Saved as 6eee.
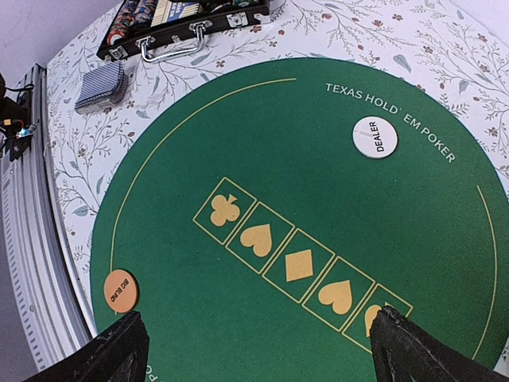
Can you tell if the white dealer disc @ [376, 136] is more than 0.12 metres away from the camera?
yes

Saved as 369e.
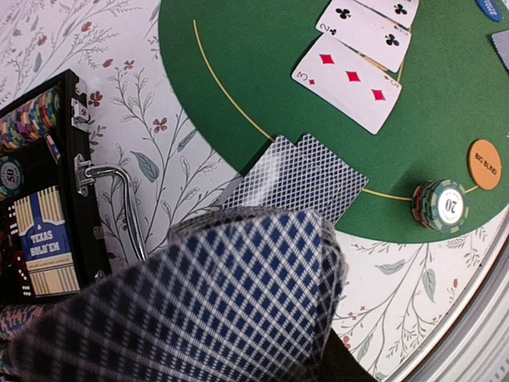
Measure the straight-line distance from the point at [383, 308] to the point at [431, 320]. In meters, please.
0.057 metres

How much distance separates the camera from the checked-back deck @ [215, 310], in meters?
0.043 metres

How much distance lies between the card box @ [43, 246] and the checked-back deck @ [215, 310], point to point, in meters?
0.223 metres

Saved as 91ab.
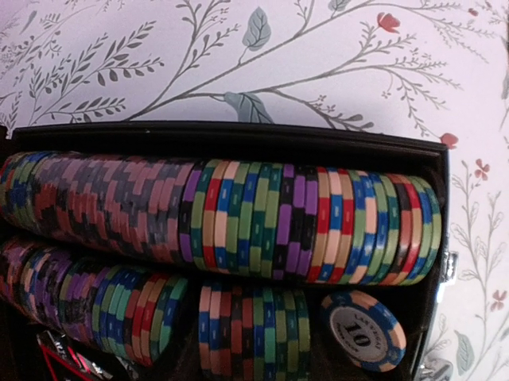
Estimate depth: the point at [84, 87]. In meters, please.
0.138 metres

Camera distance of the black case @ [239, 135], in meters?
0.089 metres

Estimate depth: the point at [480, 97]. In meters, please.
0.111 metres

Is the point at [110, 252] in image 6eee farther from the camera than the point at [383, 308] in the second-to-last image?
yes

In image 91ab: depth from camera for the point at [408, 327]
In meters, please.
0.076 metres

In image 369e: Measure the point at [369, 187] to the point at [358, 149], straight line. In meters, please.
0.032 metres

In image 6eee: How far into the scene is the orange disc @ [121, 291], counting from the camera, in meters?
0.258 metres

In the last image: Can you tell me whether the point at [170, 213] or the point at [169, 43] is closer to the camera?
the point at [170, 213]

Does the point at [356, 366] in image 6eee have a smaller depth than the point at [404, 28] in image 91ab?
no

